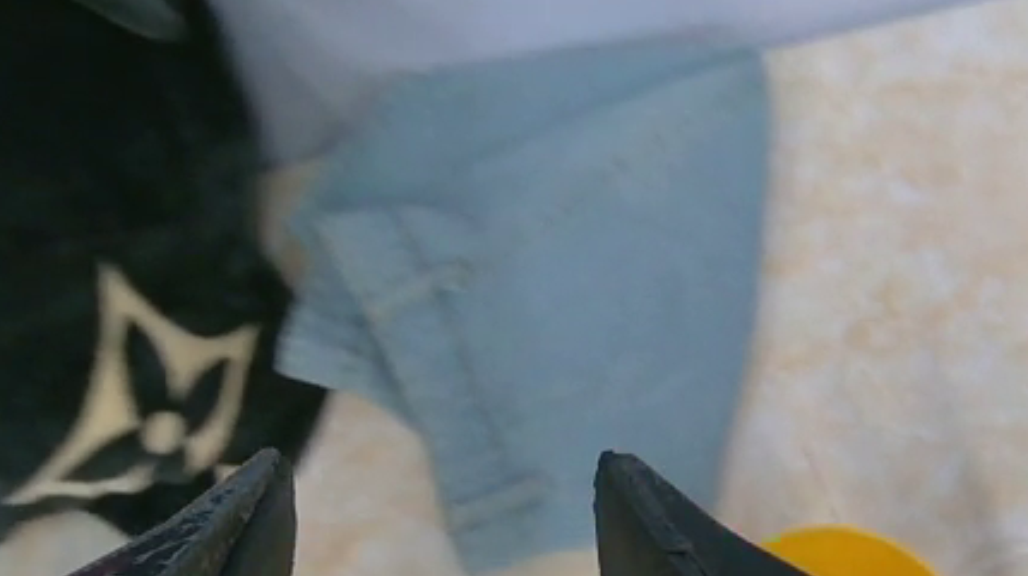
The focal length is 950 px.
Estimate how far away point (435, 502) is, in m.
0.511
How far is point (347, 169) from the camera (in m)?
0.554
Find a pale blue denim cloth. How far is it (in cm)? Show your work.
Position in the image: (529, 234)
Endpoints: (497, 567), (541, 55)
Size in the image = sqrt((541 - 497)**2 + (567 - 55)**2) = 514 px
Real size ~ 28.5 cm
Depth = focal length * real size / size in the image = 950 * 28.5 / 514 = 52.7 cm
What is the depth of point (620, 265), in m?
0.491
